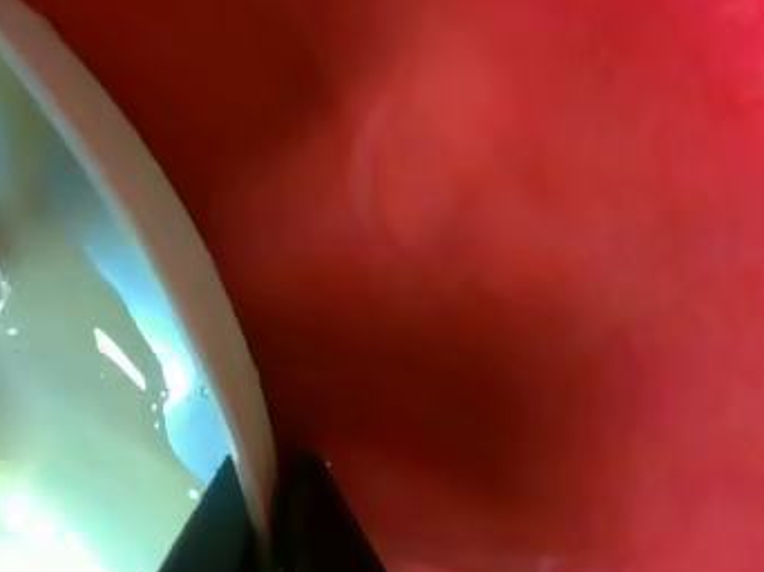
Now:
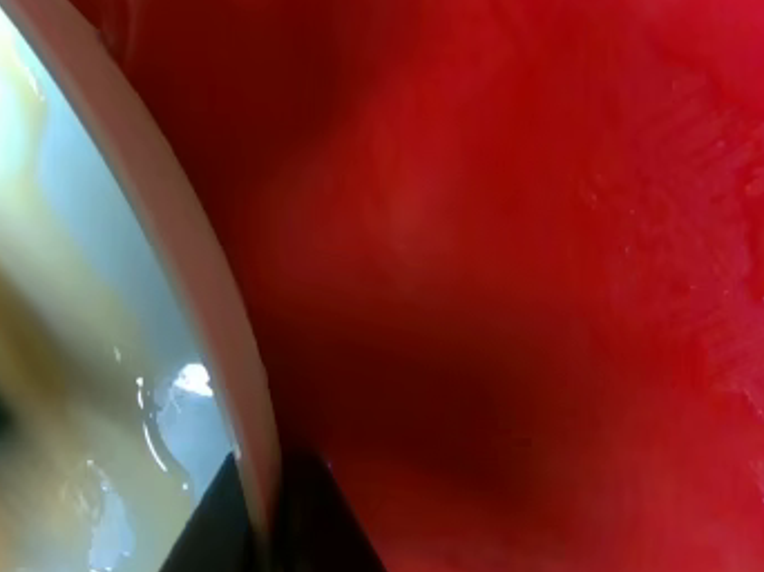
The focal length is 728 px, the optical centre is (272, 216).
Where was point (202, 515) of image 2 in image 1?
on the gripper
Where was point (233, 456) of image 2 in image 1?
on the gripper
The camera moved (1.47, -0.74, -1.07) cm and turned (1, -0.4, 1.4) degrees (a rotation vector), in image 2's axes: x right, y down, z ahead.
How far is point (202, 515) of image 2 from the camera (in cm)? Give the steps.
Match in image 1: it moves with the camera, so can't triangulate
Estimated depth: about 7.3 cm
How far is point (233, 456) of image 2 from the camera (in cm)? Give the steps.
Match in image 1: it moves with the camera, so can't triangulate
Estimated depth: about 8.7 cm
